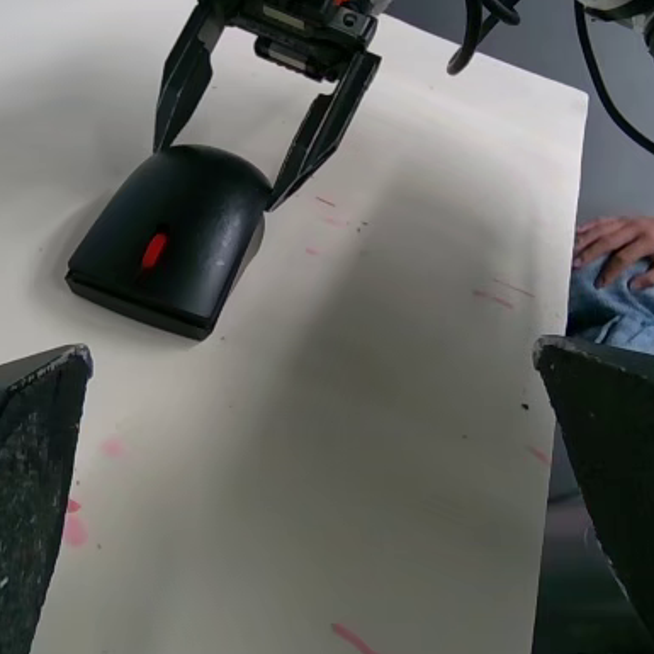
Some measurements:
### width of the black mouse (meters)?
0.060

